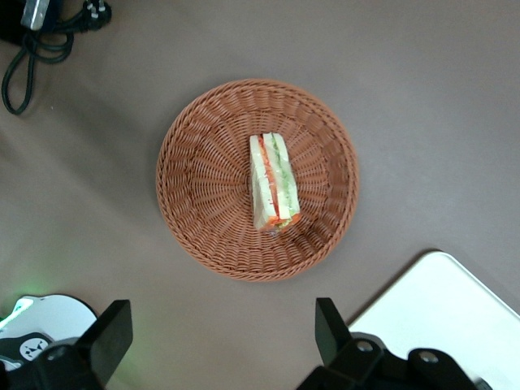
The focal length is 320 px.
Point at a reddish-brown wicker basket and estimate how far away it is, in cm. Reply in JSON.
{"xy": [204, 162], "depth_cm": 49.2}
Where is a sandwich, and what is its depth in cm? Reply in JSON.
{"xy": [272, 181], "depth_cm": 41.2}
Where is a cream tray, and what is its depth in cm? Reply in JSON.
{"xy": [447, 309], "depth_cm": 52.5}
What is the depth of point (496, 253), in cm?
50.4
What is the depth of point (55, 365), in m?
0.10
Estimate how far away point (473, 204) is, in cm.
49.1
